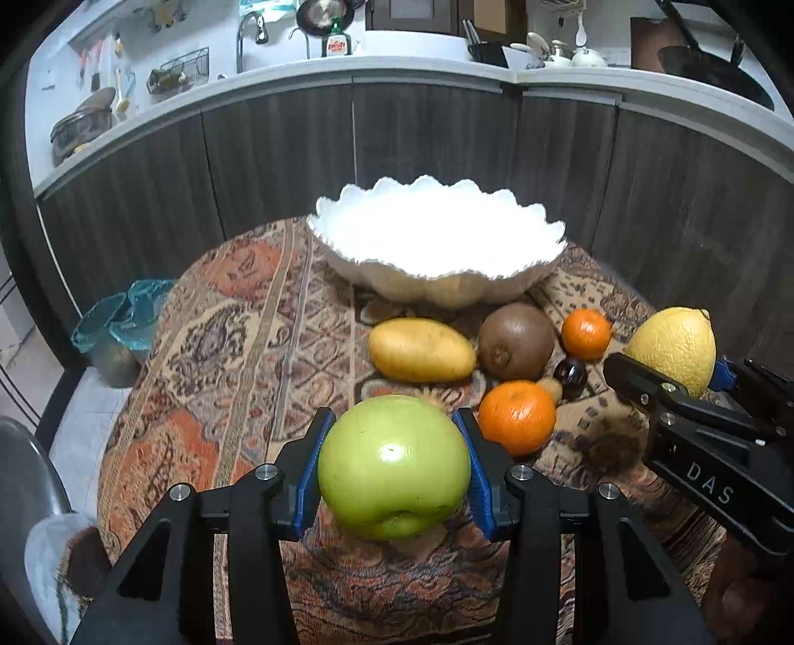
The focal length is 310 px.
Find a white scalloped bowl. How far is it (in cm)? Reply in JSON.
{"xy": [453, 247], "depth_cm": 37.5}
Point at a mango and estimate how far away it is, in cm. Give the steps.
Pixel: (412, 350)
Edges: (369, 350), (474, 350)
Size in the image = 474 − 369 = 105 px
Real size ≈ 7.3 cm
Depth = focal length × real size / size in the image = 310 × 7.3 / 105 = 21.6 cm
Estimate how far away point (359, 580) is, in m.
0.115
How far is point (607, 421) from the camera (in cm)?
18.0
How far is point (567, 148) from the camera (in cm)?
48.0
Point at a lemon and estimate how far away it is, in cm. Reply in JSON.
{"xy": [651, 346], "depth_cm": 10.8}
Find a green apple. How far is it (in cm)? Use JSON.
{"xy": [392, 469], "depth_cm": 7.2}
